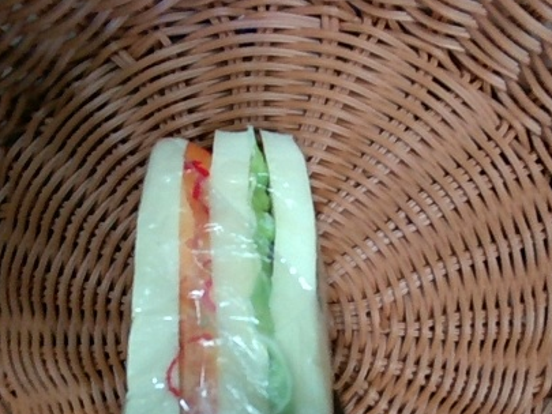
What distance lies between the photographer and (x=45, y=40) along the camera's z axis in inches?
6.88

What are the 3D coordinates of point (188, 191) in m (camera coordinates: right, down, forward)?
(-0.023, -0.004, 0.144)

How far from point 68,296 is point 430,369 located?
135mm

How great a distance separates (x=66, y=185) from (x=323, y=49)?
102 mm

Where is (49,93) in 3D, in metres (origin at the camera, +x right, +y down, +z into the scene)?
(-0.077, -0.039, 0.187)

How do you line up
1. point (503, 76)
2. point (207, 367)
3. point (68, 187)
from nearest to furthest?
point (207, 367)
point (503, 76)
point (68, 187)

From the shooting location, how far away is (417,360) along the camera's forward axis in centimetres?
18.9

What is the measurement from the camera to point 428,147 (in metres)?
0.181

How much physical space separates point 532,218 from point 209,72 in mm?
122

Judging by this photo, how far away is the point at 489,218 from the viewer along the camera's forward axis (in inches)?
7.13

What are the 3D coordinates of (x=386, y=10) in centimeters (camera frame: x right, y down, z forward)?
(3.6, -6.3, 17.3)

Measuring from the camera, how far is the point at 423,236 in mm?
183

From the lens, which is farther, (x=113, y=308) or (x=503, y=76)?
(x=113, y=308)

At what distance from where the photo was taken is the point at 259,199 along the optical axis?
0.483ft

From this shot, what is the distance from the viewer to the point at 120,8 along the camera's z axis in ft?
0.577

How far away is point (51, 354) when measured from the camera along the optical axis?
0.195 metres

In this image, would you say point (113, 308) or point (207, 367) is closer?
point (207, 367)

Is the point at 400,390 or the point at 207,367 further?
the point at 400,390

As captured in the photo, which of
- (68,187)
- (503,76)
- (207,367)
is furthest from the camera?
(68,187)

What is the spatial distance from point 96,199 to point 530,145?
0.503ft

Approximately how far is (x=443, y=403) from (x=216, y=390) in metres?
0.110

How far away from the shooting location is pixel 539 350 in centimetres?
18.7

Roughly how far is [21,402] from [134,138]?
10.9 centimetres
